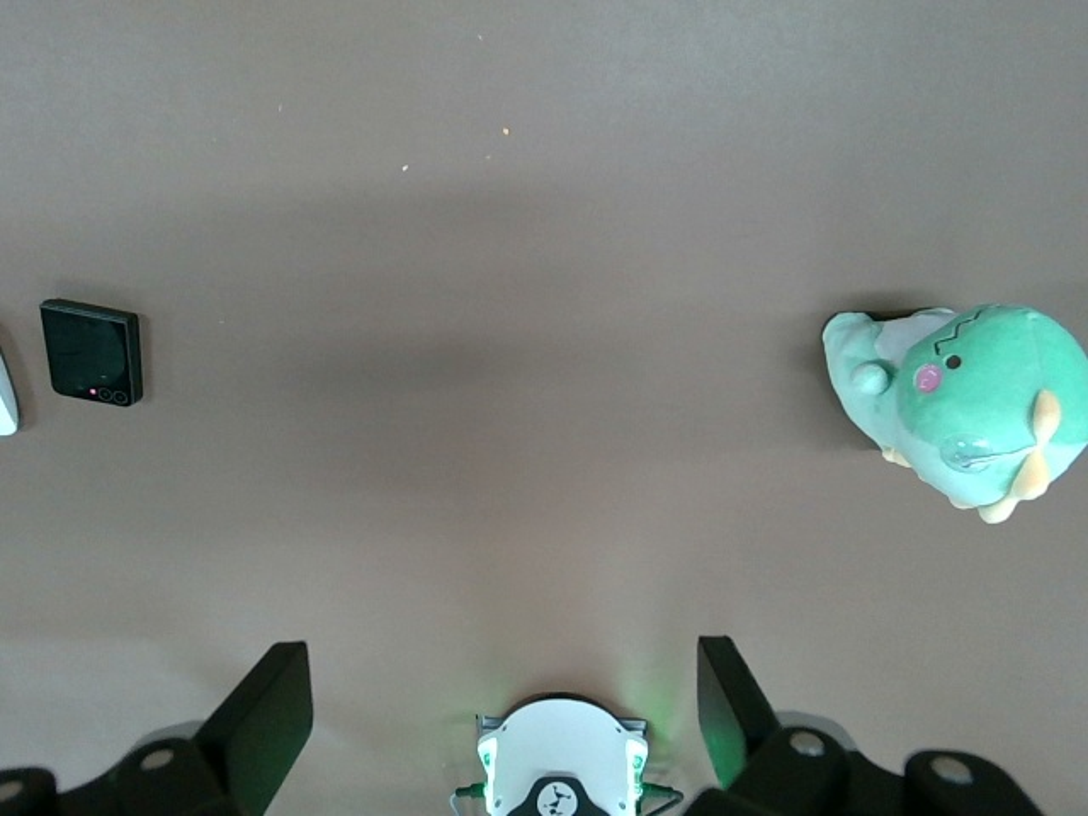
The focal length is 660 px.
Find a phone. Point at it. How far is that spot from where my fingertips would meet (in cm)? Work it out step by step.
Where the fingertips would meet: pixel (504, 650), depth ≈ 16.4 cm
Phone: pixel (94, 352), depth ≈ 54.7 cm
Ahead = object depth − fingertip depth = 54.7 − 16.4 = 38.3 cm
Right of the fingertips ≈ -37.0 cm
Down from the fingertips ≈ -10.8 cm
Total distance = √(ahead² + right² + down²) = √(38.3² + (-37.0)² + (-10.8)²) = 54.3 cm
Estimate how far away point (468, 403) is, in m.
0.57
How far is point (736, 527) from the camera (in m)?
0.61
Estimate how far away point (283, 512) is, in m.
0.63
